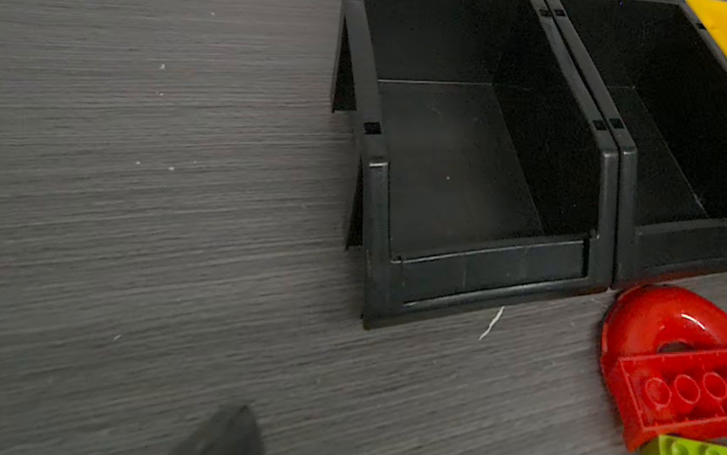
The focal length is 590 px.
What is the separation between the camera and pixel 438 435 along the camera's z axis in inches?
10.77

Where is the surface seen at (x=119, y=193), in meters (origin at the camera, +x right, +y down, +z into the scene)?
(-0.111, -0.019, 0.331)

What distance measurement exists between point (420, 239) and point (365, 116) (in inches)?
3.39

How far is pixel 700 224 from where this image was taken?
0.295 meters

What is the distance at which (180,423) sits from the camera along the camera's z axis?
0.272 meters

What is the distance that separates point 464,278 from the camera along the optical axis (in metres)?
0.276

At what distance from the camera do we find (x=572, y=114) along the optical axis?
0.287m

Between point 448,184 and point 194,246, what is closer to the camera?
point 194,246

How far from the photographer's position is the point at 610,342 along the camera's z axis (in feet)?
0.936

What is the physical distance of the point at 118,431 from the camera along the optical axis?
0.271 metres

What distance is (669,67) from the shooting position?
1.190 feet

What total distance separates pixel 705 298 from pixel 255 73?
0.304 meters

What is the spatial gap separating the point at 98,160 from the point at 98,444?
133 mm

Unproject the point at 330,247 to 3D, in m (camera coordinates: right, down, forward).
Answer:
(-0.013, 0.008, 0.320)

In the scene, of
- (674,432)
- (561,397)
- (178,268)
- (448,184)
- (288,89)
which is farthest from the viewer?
(288,89)

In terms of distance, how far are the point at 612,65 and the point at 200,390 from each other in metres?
0.318

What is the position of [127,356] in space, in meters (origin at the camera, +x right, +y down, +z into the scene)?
(-0.088, 0.044, 0.287)

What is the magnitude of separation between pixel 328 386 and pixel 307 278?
0.051 metres

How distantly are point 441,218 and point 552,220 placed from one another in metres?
0.062

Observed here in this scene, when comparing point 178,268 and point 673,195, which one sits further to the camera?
point 673,195

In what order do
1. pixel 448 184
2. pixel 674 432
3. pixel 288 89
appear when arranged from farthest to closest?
pixel 288 89 > pixel 448 184 > pixel 674 432

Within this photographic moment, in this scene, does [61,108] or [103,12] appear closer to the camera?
[61,108]

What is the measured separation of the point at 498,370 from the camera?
0.290m
